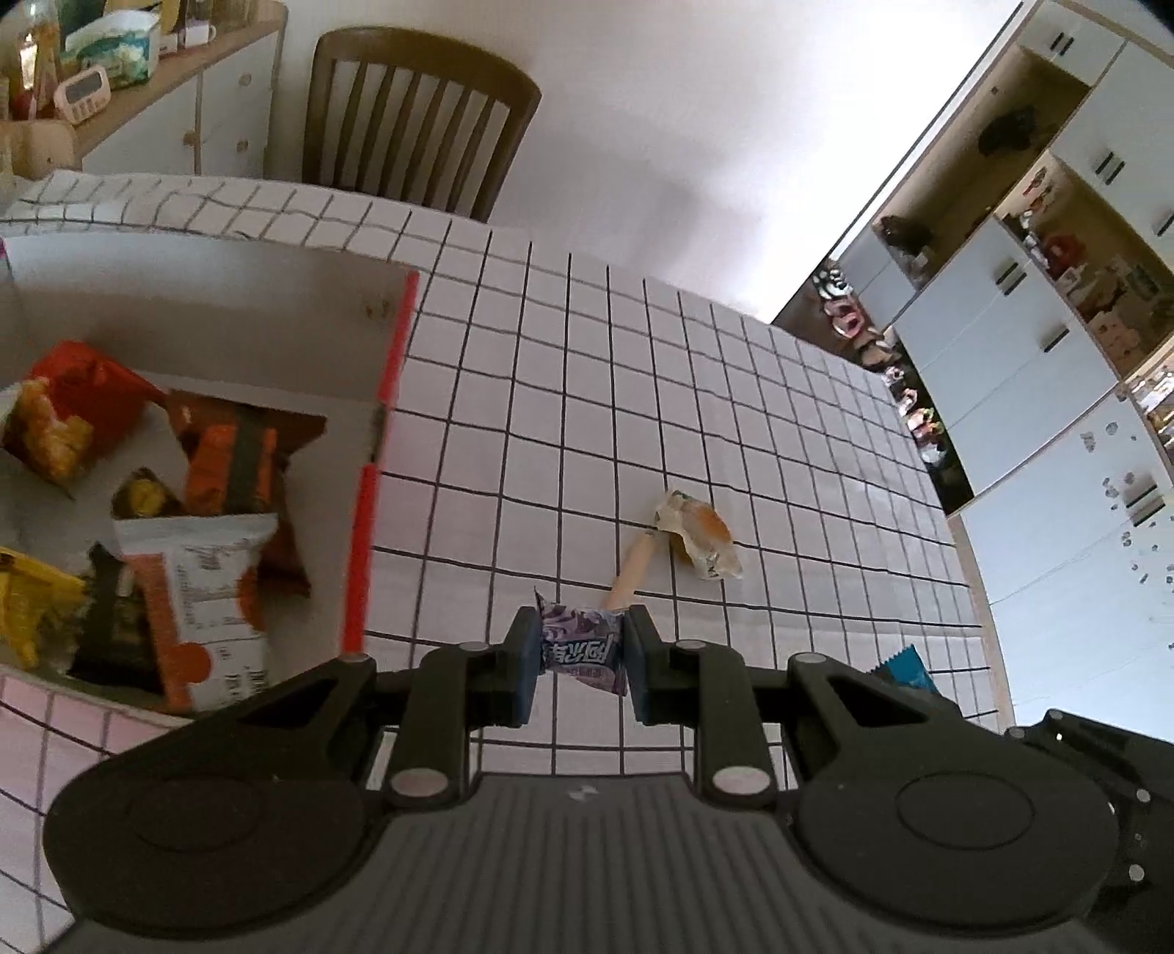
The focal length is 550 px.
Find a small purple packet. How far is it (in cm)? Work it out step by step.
Location: (580, 641)
Opposite edges: (571, 675), (589, 609)
Apparent size = sqrt((589 - 571)^2 + (675 - 609)^2) = 68 px
Real size ≈ 1.8 cm
Distance from the camera = focal length * real size / apparent size = 550 * 1.8 / 68 = 14.6 cm
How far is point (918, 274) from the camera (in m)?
2.050
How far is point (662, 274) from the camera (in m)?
1.173
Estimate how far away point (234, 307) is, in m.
0.230
